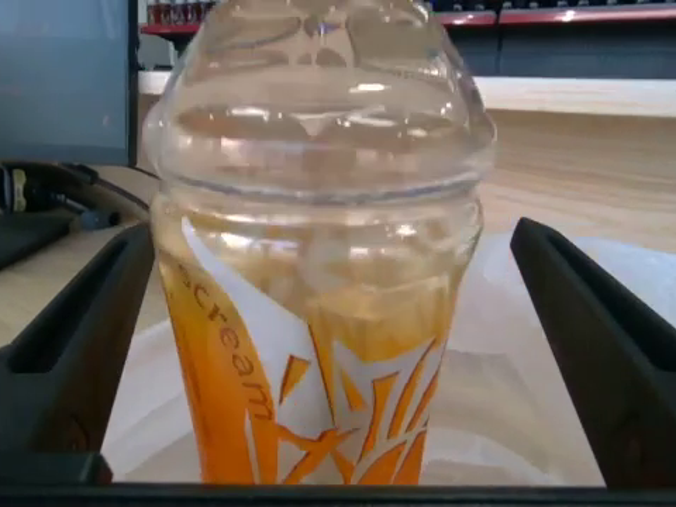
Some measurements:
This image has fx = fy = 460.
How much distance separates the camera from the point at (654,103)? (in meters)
0.299 m
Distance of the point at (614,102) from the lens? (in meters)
0.307 m
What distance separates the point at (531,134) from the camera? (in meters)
0.373 m
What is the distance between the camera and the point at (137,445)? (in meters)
0.241 m
